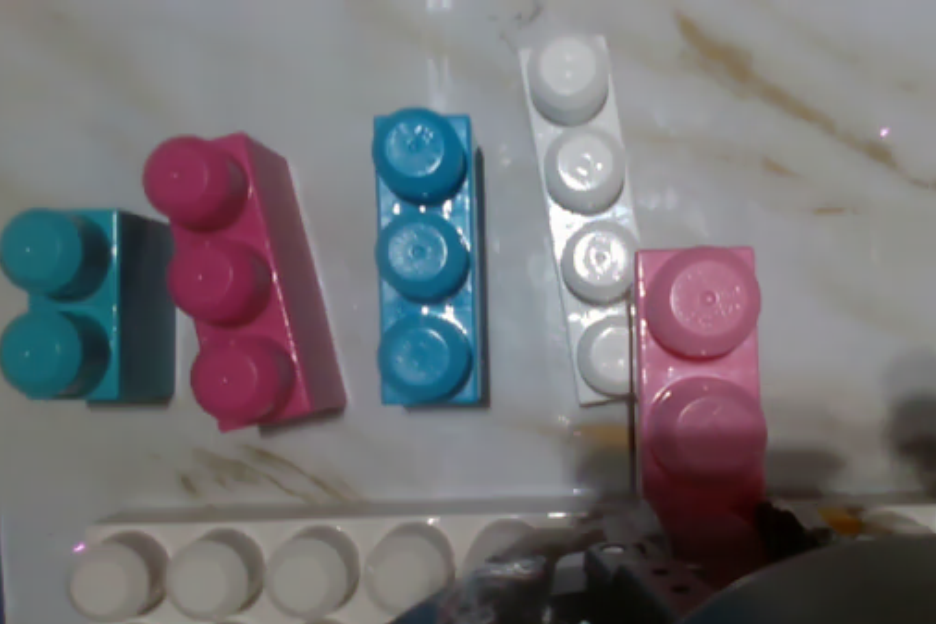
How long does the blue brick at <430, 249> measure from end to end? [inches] 3.5 inches.
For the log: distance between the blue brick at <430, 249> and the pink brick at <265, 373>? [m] 0.062 meters.
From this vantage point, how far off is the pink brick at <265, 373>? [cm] 25.3 centimeters.
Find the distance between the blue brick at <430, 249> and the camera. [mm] 252 millimeters.
